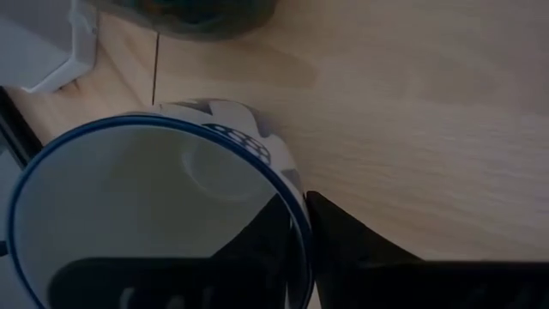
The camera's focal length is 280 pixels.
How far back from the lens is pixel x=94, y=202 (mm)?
113 mm
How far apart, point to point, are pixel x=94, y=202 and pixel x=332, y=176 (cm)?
12.5 cm
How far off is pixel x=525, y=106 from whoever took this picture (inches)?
5.6 in
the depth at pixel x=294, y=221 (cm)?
8.3 cm
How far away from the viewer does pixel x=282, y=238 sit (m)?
0.068 m
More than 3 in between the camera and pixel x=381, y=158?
yep
